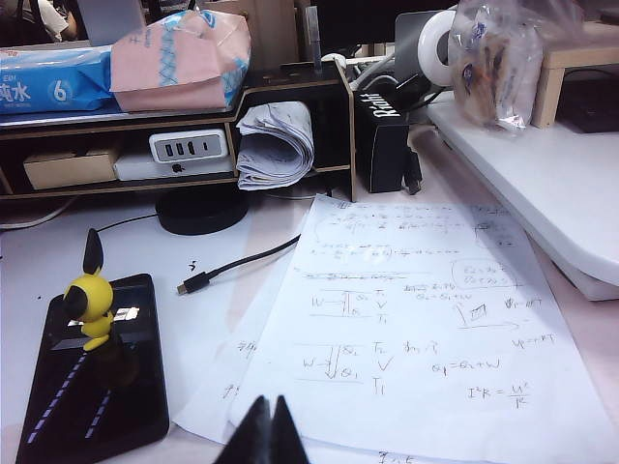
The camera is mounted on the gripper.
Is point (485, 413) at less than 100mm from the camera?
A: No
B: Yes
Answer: A: No
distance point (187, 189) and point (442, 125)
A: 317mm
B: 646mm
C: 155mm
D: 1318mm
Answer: A: 317mm
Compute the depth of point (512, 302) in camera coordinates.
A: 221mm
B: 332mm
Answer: B: 332mm
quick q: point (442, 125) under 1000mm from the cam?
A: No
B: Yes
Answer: B: Yes
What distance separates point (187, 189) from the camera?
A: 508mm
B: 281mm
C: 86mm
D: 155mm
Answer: A: 508mm
